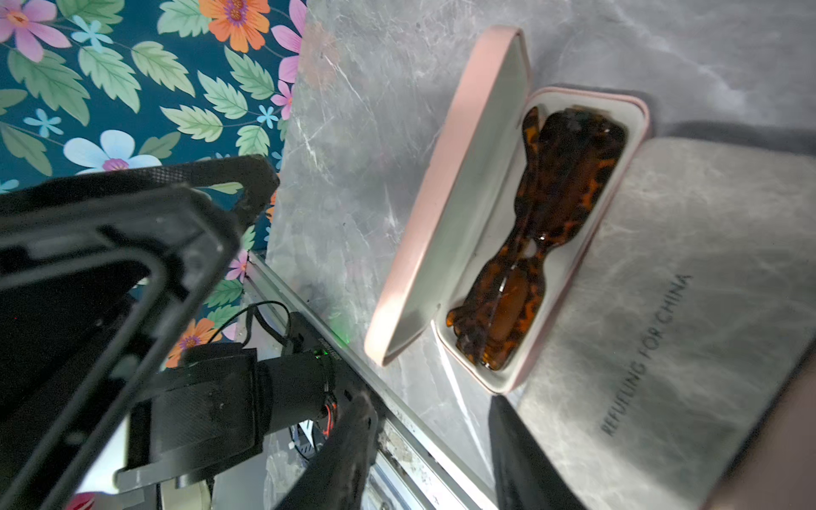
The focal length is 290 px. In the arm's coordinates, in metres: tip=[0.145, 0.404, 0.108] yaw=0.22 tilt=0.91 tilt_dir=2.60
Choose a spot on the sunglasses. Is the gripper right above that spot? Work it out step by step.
Sunglasses: at (552, 230)
Where the gripper would land: (525, 363)
Offset right in the picture ~ 0.017 m
Offset up in the picture ~ 0.067 m
Picture right, in the arm's axes = (cos(yaw), sin(yaw)) = (cos(0.22), sin(0.22)) = (0.976, 0.218)
Picture up, in the arm's axes = (-sin(yaw), cos(yaw)) = (-0.218, 0.976)
Move = offset right * picture right + offset up * picture up = 0.017 * (0.976, 0.218) + 0.067 * (-0.218, 0.976) = (0.002, 0.069) m
Target = tip + move = (0.145, 0.404) + (0.002, 0.069) = (0.147, 0.473) m
Distance to move = sqrt(0.002**2 + 0.069**2) = 0.069 m
Lined up (within 0.02 m)? 0.069 >= 0.02, so no
